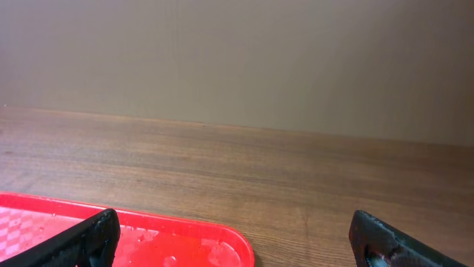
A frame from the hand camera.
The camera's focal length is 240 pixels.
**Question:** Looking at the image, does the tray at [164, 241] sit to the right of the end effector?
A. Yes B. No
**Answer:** B.

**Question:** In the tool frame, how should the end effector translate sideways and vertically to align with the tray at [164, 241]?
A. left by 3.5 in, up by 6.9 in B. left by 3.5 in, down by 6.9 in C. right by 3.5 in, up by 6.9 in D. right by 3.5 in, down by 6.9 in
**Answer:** B.

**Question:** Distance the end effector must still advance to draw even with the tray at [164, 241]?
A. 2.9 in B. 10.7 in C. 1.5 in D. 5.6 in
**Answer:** D.

